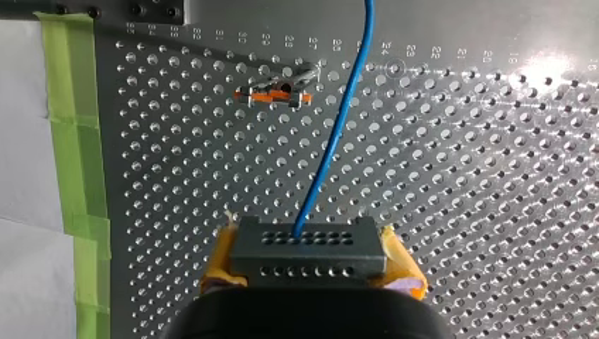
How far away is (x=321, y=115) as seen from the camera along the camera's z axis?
1.218ft

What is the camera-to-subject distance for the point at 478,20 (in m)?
0.33

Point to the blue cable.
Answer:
(336,127)

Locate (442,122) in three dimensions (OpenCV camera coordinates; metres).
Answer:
(0.120, -0.050, 0.360)

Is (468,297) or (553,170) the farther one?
(468,297)

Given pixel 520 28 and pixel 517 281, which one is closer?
pixel 520 28

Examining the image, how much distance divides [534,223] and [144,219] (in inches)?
14.42

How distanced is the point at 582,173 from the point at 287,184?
252 mm

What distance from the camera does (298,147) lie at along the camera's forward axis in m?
0.38

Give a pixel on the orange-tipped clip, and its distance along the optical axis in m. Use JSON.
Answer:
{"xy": [274, 95], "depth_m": 0.210}

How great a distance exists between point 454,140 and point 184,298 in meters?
0.31

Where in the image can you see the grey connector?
(311,260)

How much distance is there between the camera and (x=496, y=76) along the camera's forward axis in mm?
344

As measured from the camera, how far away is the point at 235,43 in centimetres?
36.2

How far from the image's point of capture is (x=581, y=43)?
328 millimetres

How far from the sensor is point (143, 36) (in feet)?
1.22

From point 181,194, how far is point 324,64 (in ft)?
0.60

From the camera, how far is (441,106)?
14.03 inches

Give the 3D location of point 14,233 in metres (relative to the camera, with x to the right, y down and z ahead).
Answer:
(-0.308, 0.056, 0.458)

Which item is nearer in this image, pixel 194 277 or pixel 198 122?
pixel 198 122
